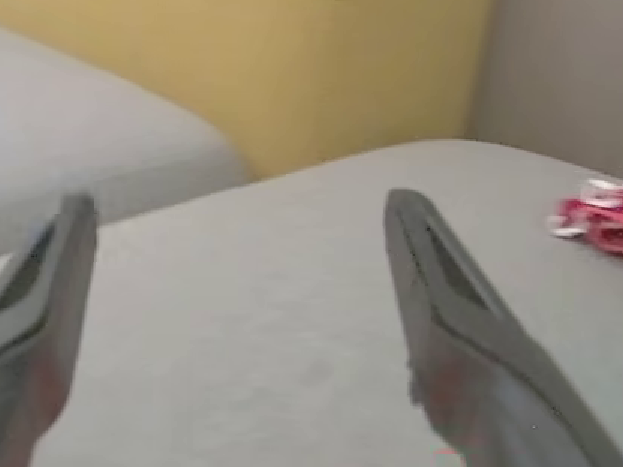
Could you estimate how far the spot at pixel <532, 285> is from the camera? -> ~422 millimeters
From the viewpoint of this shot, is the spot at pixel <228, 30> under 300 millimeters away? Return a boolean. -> False
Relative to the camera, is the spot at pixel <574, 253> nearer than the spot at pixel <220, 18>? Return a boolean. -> True
